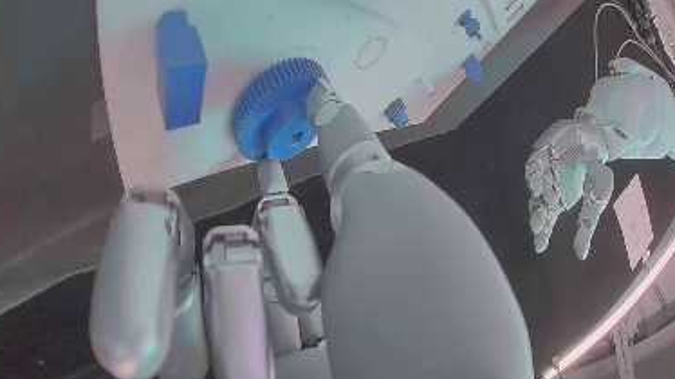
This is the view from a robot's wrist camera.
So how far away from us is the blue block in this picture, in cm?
5.5 cm.
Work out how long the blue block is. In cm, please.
3.1 cm.
